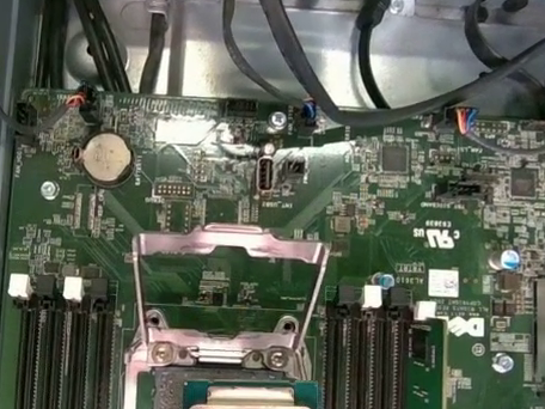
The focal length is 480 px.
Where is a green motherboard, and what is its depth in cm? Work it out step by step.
Position in the image: (417, 215)
Endpoints: (4, 303), (536, 303)
Apparent size = 536 − 4 = 532 px
True size ≈ 22.5 cm
Distance = focal length × true size ÷ apparent size = 480 × 22.5 ÷ 532 = 20.3 cm
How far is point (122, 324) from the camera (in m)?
0.195
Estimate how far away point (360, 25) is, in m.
0.221
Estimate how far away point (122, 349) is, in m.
0.193
